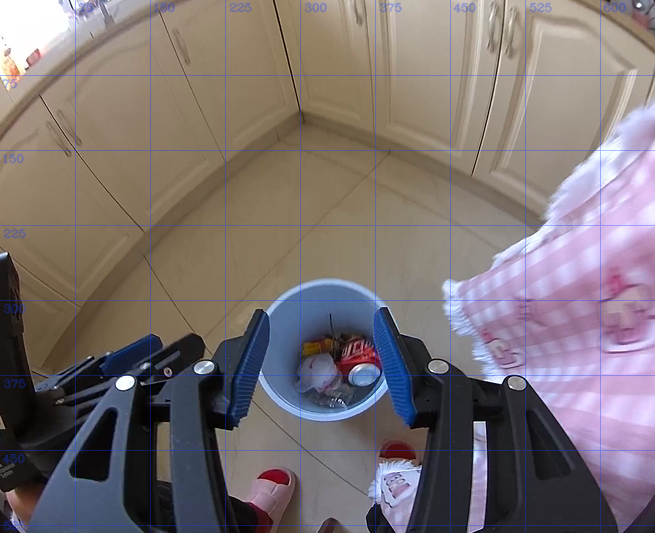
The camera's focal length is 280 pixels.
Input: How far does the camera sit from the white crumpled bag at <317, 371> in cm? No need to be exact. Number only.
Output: 56
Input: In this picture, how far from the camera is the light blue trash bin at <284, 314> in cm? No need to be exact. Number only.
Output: 52
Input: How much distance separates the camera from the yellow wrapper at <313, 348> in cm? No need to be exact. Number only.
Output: 64
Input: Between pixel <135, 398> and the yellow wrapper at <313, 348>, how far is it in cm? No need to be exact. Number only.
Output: 60
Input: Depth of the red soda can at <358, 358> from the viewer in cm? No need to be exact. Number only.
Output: 56
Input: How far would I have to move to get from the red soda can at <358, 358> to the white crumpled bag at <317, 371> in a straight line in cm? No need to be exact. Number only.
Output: 9
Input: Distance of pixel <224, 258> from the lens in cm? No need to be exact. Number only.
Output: 88
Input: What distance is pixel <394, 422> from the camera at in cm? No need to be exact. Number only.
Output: 58
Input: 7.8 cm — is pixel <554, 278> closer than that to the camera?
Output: no
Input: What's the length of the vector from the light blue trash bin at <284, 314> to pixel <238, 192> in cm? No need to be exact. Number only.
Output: 69
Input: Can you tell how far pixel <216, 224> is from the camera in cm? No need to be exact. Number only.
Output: 96
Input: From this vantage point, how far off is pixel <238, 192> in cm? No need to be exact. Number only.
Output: 103
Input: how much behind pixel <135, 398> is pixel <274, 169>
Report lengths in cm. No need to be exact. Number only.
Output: 101
